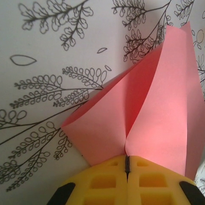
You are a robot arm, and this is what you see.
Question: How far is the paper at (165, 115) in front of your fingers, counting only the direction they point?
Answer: 1.0cm.

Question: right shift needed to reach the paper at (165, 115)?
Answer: Yes.

